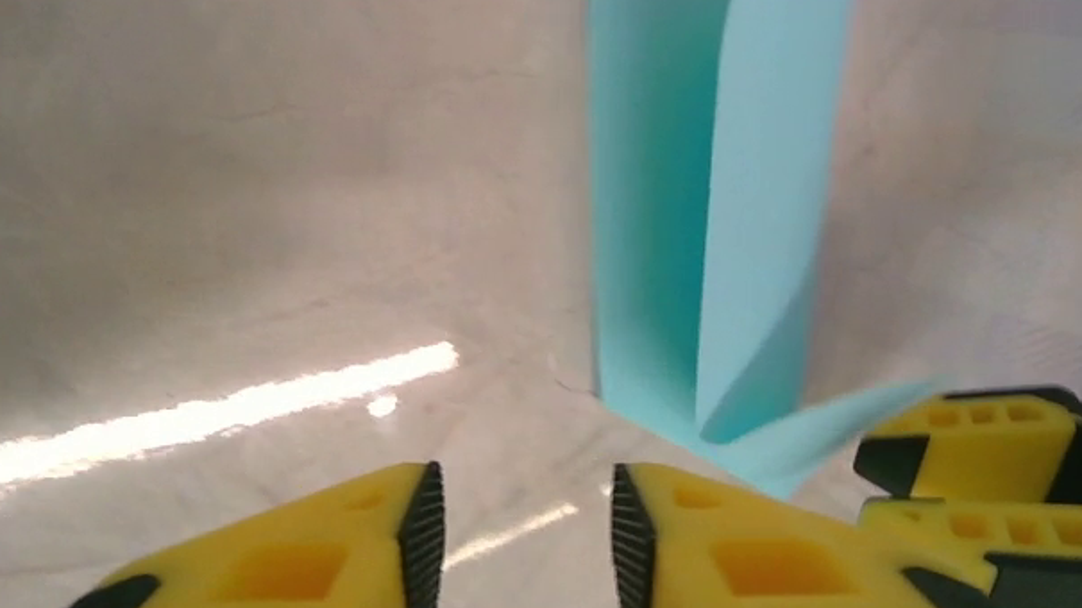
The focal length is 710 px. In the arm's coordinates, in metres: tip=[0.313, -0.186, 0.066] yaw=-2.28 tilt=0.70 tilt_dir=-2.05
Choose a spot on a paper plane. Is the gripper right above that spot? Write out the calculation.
Paper plane: at (719, 195)
Where the gripper would land: (353, 361)
Gap right in the image ≈ 0.104 m
Gap up in the image ≈ 0.014 m
Image right, in the arm's axes = (cos(yaw), sin(yaw)) = (cos(-2.28), sin(-2.28)) = (-0.651, -0.759)
Image up, in the arm's axes = (-sin(yaw), cos(yaw)) = (0.759, -0.651)
Move = gap right · image right + gap up · image up = 0.104 · (-0.651, -0.759) + 0.014 · (0.759, -0.651) = (-0.057, -0.088) m
New position = tip + move = (0.313, -0.186) + (-0.057, -0.088) = (0.256, -0.274) m
Distance to move = √((-0.057)² + (-0.088)²) = 0.105 m
Lined up (within 0.02 m)? 0.105 ≥ 0.02, so no
